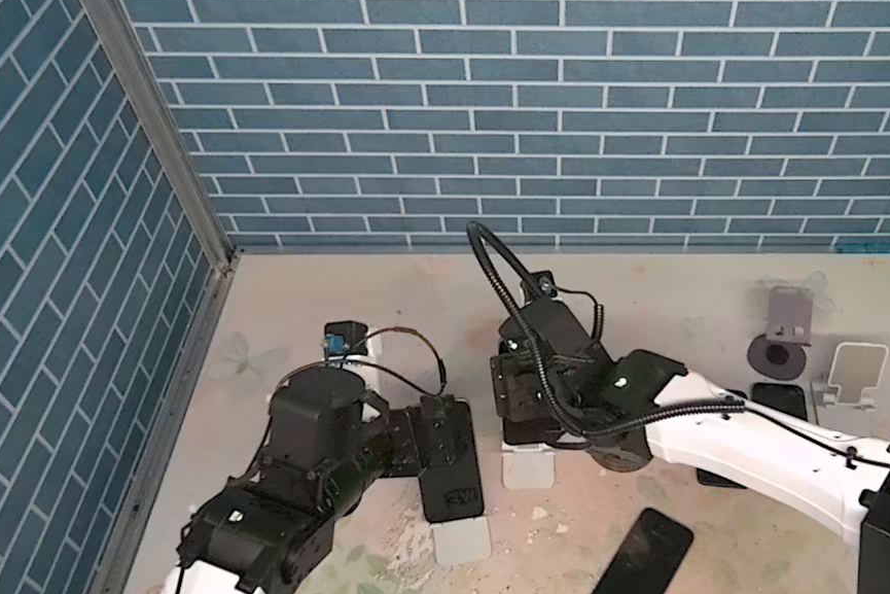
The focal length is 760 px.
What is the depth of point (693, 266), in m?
1.237
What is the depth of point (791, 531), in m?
0.939
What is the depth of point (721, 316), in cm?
116.7
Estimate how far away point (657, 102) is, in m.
1.064
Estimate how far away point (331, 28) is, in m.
0.981
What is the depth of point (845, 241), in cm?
128.2
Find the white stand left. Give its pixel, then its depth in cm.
(465, 542), 91.8 cm
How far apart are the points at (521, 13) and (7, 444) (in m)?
0.758
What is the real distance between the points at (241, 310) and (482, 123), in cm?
47.7
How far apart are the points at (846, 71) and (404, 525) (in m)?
0.836
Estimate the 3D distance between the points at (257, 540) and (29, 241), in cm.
53.3
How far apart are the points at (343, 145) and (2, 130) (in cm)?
43.5
